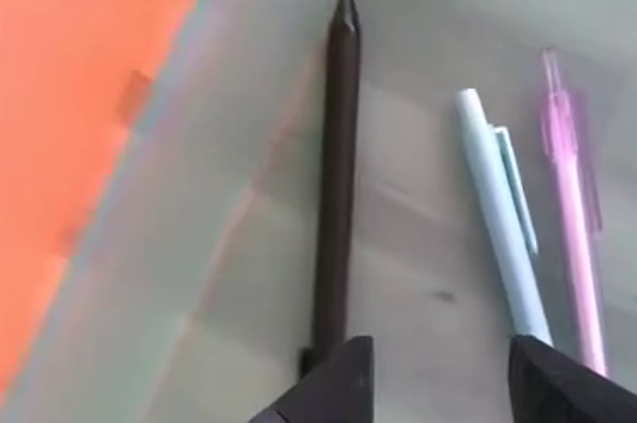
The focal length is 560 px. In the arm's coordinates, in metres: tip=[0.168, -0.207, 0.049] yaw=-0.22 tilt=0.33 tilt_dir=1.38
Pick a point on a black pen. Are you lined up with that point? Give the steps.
Black pen: pixel (342, 52)
Spot straight below the gripper: (434, 318)
Gap right in the picture ≈ -0.027 m
Gap up in the picture ≈ 0.079 m
Picture right, in the arm's axes = (cos(yaw), sin(yaw)) = (cos(-0.22), sin(-0.22)) = (0.976, -0.218)
Picture up, in the arm's axes = (-sin(yaw), cos(yaw)) = (0.218, 0.976)
Move = gap right · picture right + gap up · picture up = -0.027 · (0.976, -0.218) + 0.079 · (0.218, 0.976) = (-0.009, 0.083) m
Goal = tip + move = (0.168, -0.207) + (-0.009, 0.083) = (0.159, -0.124) m
Length of the move = √((-0.009)² + 0.083²) = 0.083 m
Lined up (within 0.02 m)? 0.083 ≥ 0.02, so no
